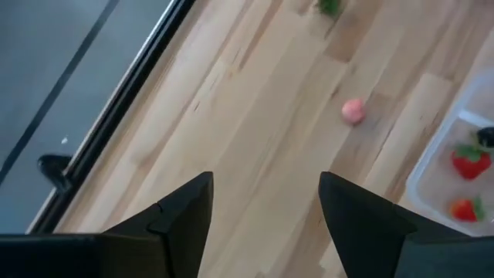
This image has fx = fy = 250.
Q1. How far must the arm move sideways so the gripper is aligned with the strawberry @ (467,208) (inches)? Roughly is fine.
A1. right by 9 in

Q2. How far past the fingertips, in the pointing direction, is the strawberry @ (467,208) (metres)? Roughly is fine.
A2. 0.13 m

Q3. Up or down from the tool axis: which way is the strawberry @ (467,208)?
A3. down

